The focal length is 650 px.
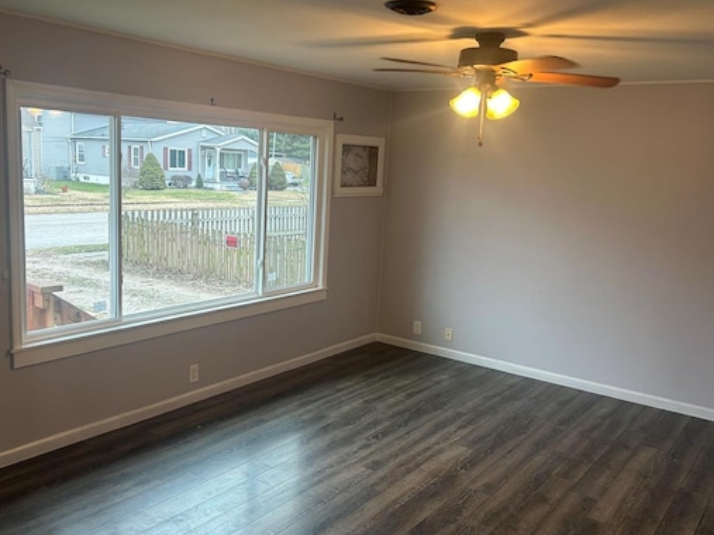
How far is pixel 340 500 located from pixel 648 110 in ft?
11.6

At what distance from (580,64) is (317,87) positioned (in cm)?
206

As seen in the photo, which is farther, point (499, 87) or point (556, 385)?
point (556, 385)

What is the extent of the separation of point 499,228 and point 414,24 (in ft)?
9.32

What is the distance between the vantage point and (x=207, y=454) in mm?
3826

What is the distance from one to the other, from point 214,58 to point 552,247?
9.81 feet

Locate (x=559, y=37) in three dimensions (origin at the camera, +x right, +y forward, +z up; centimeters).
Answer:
(98, 320, 111)

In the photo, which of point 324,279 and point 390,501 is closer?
point 390,501

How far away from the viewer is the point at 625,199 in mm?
4996

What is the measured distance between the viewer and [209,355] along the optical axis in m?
4.66

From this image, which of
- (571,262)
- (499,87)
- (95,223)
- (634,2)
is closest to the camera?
(634,2)

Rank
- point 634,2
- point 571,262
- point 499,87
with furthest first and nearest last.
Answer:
point 571,262, point 499,87, point 634,2

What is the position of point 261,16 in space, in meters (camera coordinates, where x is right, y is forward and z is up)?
(-0.45, 3.06, 1.18)

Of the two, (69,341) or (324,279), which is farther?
(324,279)

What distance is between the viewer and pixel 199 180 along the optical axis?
451cm

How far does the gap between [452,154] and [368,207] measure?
0.90 metres

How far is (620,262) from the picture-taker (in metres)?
5.06

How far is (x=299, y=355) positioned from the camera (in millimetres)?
5503

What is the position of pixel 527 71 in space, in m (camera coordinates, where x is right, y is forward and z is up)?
(0.80, 3.11, 0.93)

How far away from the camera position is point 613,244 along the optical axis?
5.08 metres

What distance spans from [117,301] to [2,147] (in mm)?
1183

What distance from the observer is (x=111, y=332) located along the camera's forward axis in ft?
13.0

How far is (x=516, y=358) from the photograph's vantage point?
564cm
